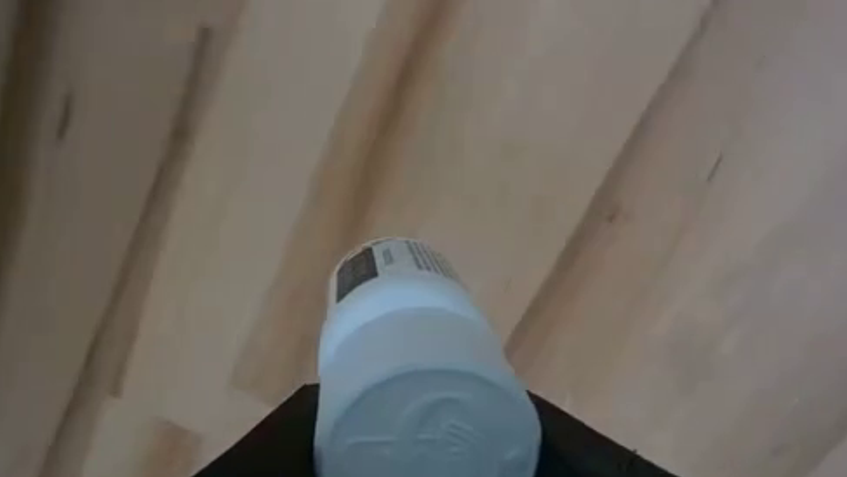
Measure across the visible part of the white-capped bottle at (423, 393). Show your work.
Physical size ≈ 3.1 cm
Edges: (320, 388), (530, 400)
Size in pixels = √((530 - 320)² + (400 - 388)²) = 210 px
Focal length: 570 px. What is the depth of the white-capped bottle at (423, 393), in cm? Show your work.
Depth = focal length × physical size / size in pixels = 570 × 3.1 / 210 = 8.4 cm
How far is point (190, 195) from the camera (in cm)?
20.6
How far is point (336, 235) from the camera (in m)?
0.208
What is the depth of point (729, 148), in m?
0.189
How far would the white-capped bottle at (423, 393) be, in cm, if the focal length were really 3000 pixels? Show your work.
Depth = focal length × physical size / size in pixels = 3000 × 3.1 / 210 = 44.3 cm
